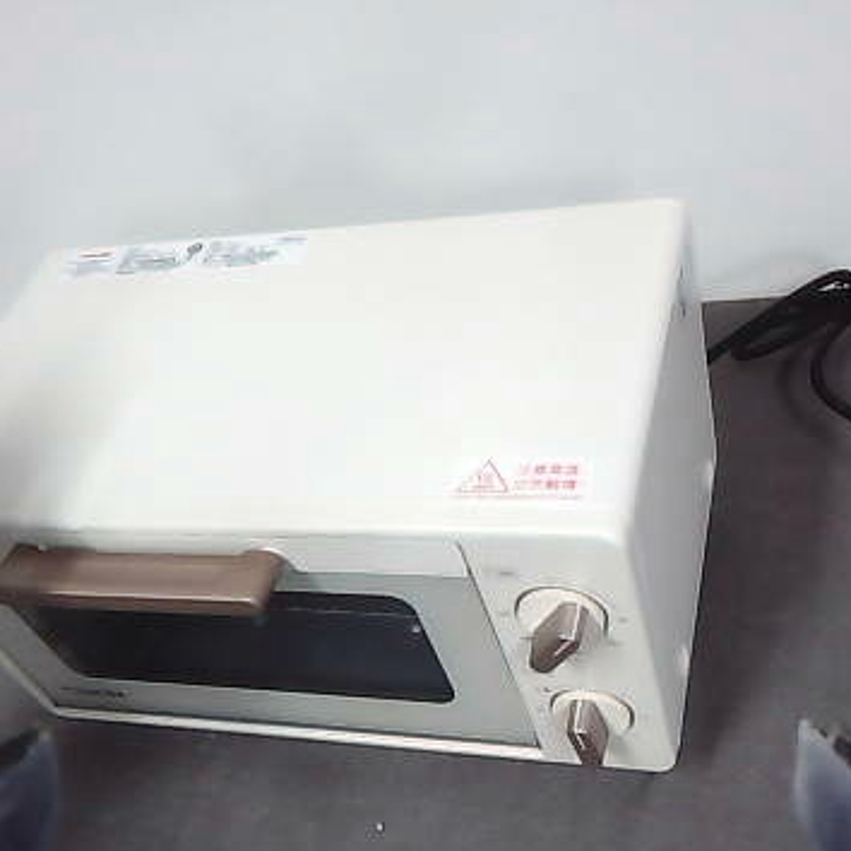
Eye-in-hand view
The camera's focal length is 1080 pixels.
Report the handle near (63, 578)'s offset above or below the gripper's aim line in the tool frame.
It's 105 millimetres down.
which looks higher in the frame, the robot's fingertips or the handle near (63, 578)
The handle near (63, 578) is higher in the frame.
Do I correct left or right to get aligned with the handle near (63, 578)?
It's left for the handle near (63, 578).
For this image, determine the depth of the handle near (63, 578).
Depth: 459 millimetres.
